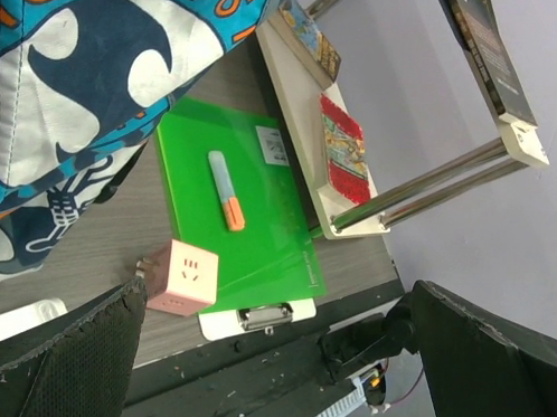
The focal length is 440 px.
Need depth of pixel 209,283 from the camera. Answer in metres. Approximately 0.467 metres.
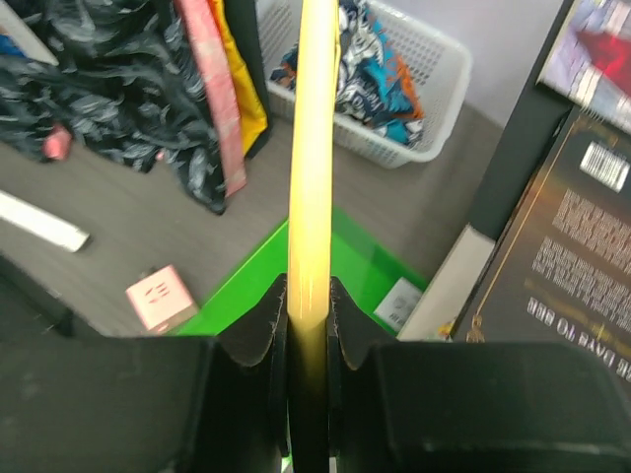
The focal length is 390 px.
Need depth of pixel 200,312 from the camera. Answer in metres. Approximately 0.524 metres.
